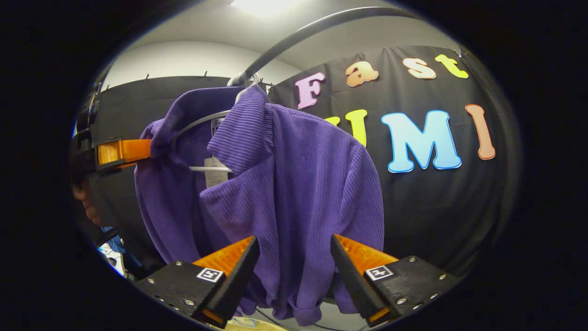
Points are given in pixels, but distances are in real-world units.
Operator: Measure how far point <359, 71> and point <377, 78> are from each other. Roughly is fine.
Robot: 16 cm
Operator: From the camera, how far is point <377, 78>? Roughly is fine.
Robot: 68 cm
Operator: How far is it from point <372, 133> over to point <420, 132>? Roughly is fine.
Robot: 27 cm
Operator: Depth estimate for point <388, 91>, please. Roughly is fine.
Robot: 63 cm
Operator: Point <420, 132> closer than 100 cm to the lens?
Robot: Yes
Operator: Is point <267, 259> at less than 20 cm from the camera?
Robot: Yes
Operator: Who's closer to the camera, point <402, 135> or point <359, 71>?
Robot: Point <402, 135>
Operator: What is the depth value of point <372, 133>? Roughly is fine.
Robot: 70 cm
